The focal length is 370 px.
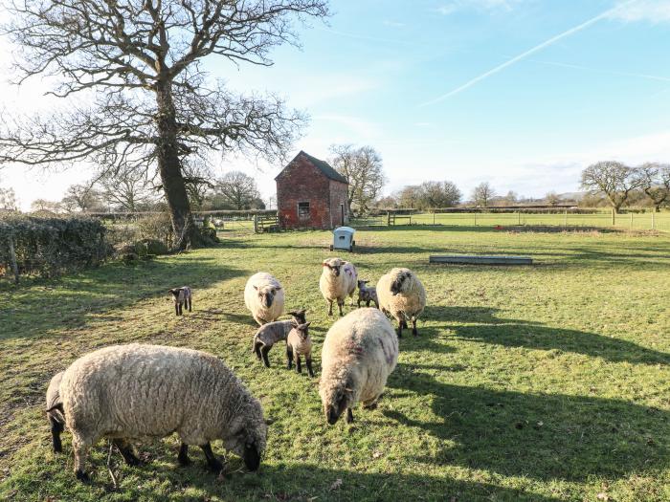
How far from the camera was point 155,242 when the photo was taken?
69.3 feet

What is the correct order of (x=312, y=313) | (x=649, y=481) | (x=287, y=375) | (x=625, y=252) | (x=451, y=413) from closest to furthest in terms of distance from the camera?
1. (x=649, y=481)
2. (x=451, y=413)
3. (x=287, y=375)
4. (x=312, y=313)
5. (x=625, y=252)

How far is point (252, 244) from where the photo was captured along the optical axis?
85.4ft

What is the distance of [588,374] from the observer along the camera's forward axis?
6.14 metres

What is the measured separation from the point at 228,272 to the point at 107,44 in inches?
556

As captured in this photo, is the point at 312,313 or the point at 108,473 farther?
the point at 312,313

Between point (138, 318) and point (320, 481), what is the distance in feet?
24.7

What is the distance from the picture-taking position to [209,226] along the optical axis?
2928 centimetres

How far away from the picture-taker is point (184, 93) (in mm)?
19953

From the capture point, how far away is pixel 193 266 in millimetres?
17219

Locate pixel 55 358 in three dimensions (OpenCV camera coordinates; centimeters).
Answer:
(-539, 206, 704)

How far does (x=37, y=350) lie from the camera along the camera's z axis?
7.41 metres

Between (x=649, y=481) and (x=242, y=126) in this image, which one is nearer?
(x=649, y=481)

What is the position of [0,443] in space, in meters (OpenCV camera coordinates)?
(-4.16, 2.39, 4.54)

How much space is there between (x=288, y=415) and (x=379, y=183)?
195ft

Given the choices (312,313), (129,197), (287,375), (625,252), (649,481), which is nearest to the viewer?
(649,481)

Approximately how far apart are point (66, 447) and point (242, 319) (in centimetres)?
506

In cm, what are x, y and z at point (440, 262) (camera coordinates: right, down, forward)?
(485, 53, 1675)

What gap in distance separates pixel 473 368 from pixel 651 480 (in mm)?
2761

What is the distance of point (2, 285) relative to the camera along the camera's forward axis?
12797 mm

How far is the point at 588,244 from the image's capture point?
22.8m

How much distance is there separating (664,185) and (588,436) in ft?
236

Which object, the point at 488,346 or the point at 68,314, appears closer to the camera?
the point at 488,346
